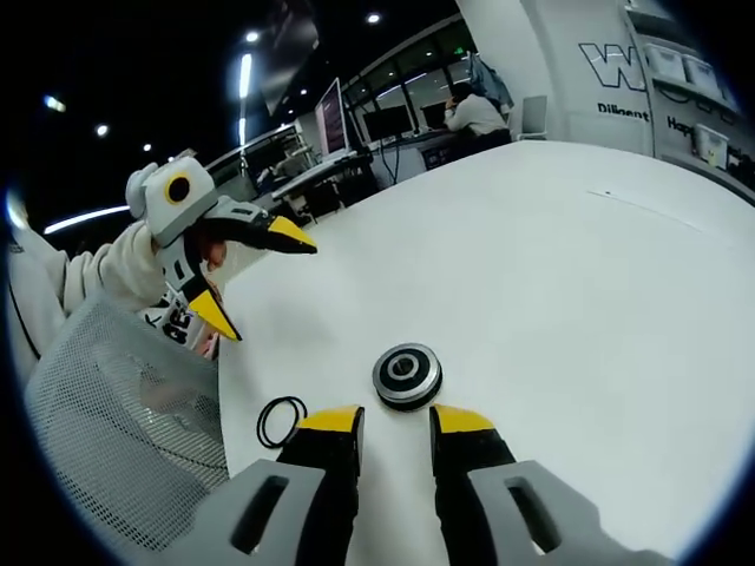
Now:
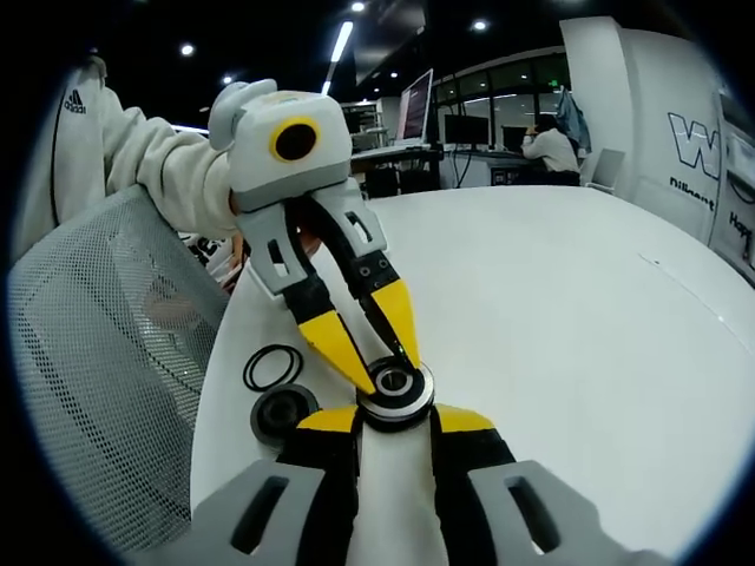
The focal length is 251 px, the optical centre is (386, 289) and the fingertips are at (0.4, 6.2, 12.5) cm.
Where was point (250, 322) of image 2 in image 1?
[246, 381]
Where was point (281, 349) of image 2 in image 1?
[283, 401]
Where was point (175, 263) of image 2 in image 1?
[154, 349]
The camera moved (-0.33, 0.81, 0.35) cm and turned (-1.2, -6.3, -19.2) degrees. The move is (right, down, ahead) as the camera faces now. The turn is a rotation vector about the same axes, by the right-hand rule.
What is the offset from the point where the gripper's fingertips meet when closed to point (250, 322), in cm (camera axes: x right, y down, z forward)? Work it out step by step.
Match in image 1: (246, 381)
Lens distortion: too large to triangulate
Depth ≈ 21.3 cm
Right of the camera ≈ -13.0 cm
Down from the camera ≈ 3.1 cm
From the fingertips = (right, down, depth) − fingertips = (-13.0, 3.1, 21.3) − (0.4, 6.2, 12.5) = (-13.4, -3.1, 8.8) cm
If I closed now, would that point be between the fingertips? no
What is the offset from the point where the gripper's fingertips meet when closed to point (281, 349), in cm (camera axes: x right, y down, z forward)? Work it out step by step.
Match in image 1: (283, 401)
Lens distortion: too large to triangulate
Depth ≈ 18.0 cm
Right of the camera ≈ -8.3 cm
Down from the camera ≈ 4.7 cm
From the fingertips = (right, down, depth) − fingertips = (-8.3, 4.7, 18.0) − (0.4, 6.2, 12.5) = (-8.7, -1.5, 5.5) cm
If I closed now, would that point be between the fingertips? no
